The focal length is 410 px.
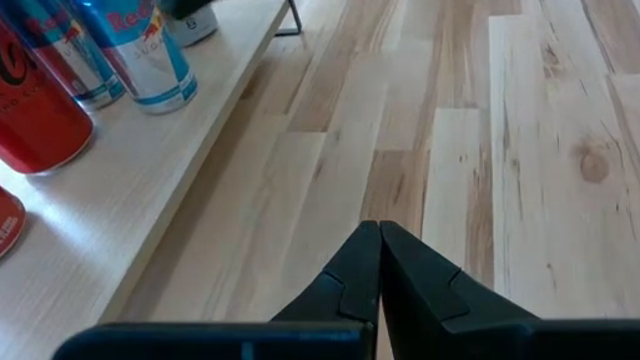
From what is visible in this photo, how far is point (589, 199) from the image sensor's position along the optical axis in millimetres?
249

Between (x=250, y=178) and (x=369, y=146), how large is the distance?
0.329 ft

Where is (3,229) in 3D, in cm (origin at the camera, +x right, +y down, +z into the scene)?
(-19.8, 3.1, 26.3)

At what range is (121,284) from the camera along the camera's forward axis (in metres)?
0.239

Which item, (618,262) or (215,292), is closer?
(618,262)

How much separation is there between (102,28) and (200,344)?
0.312 metres

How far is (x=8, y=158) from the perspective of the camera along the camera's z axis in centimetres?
30.3

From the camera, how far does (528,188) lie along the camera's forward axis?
26.5 centimetres

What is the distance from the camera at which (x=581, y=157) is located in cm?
27.0

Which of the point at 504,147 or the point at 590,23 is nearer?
the point at 504,147

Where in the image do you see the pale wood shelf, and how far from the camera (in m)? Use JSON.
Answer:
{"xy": [105, 192], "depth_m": 0.290}

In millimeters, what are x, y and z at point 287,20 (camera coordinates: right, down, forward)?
(-39, -193, 486)

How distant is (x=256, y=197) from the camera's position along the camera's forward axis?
1.038 ft

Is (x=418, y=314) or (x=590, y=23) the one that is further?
(x=590, y=23)

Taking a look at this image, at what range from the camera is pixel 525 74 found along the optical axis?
338 mm

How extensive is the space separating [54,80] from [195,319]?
20.4cm

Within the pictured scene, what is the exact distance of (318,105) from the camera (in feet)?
1.228

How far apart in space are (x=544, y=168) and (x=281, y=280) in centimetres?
19.5
